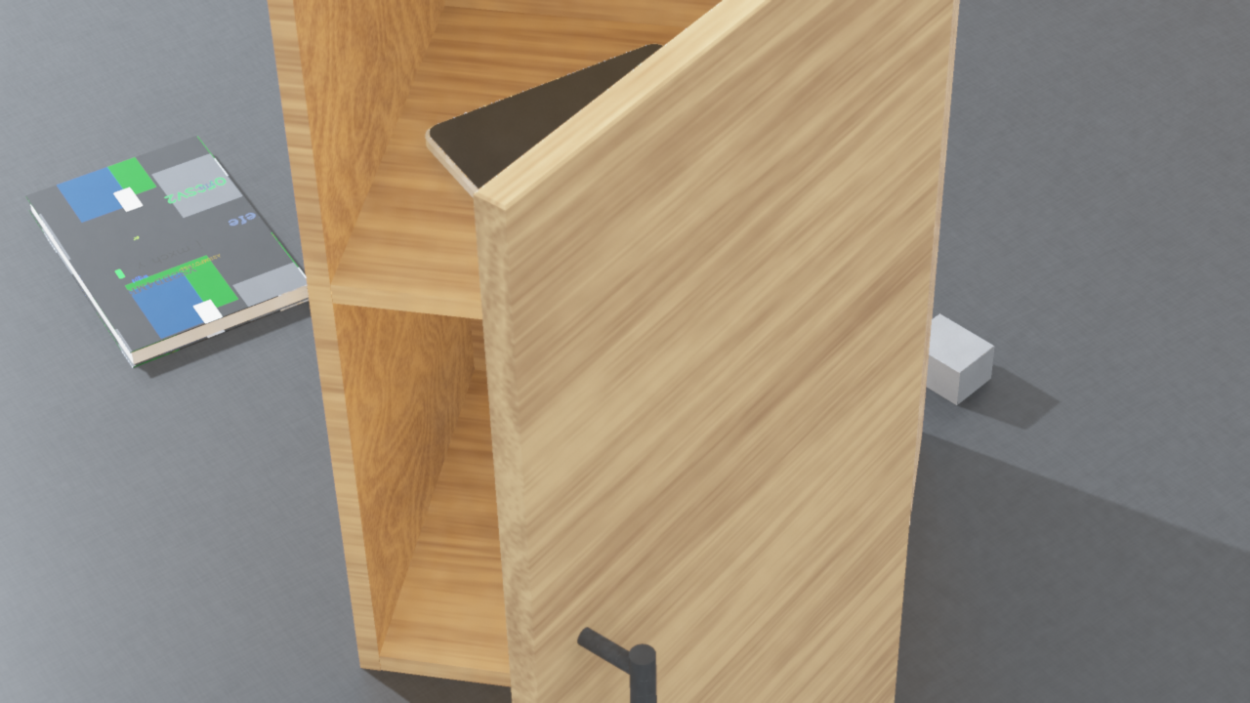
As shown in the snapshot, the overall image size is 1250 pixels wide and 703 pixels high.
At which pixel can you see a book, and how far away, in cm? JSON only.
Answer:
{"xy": [167, 250], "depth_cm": 165.2}

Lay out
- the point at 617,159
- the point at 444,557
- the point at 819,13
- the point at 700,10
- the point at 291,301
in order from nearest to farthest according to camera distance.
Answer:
the point at 617,159
the point at 819,13
the point at 700,10
the point at 444,557
the point at 291,301

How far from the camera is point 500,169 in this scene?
4.122ft

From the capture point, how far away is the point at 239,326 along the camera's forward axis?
5.299 ft

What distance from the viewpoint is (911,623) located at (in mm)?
1418

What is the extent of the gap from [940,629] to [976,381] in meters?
0.199

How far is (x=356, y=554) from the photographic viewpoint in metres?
1.336

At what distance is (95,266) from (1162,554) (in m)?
0.711

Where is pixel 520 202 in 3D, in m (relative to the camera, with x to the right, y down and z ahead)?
(-0.034, -0.049, 0.818)

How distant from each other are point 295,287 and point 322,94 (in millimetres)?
478

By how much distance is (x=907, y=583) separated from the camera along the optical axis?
1441mm

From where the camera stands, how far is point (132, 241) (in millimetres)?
1659

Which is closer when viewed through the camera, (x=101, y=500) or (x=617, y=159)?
(x=617, y=159)

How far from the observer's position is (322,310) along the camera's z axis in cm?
121.8

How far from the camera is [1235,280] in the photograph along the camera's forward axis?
5.348 feet

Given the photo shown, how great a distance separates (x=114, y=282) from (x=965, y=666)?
615mm

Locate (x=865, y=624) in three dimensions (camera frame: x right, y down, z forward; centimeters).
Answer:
(12.0, 13.6, 124.2)
